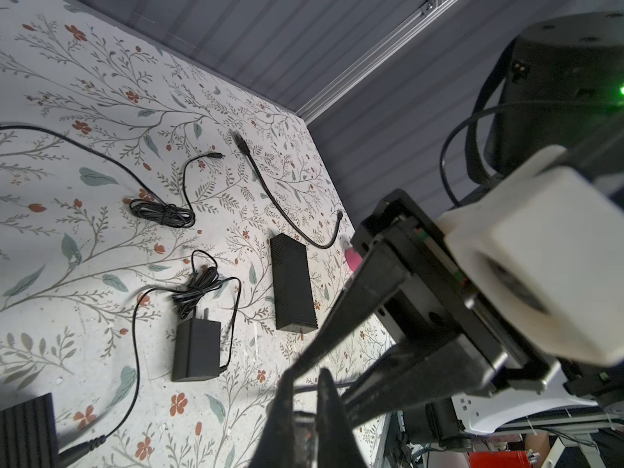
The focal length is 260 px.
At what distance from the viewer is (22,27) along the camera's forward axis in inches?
9.77

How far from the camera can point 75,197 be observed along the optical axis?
22.8 centimetres

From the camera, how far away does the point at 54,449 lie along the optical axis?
0.477 feet

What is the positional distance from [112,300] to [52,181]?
109 mm

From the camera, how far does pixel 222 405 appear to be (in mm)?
264

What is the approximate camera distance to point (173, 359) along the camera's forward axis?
24.3 cm

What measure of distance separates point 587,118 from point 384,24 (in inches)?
27.98

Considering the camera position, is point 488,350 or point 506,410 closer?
point 488,350

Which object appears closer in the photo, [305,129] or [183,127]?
[183,127]

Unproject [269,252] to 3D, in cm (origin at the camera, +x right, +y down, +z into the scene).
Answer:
(-6.9, 2.8, 42.6)

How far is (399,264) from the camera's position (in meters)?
0.128

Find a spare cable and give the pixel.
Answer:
(239,141)

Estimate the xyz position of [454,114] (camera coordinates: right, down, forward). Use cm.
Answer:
(37.4, -29.3, 69.9)

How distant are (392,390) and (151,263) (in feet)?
0.814

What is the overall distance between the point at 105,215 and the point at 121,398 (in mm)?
151

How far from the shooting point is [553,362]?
119 millimetres

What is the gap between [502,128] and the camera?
5.49 inches

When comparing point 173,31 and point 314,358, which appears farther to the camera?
point 173,31
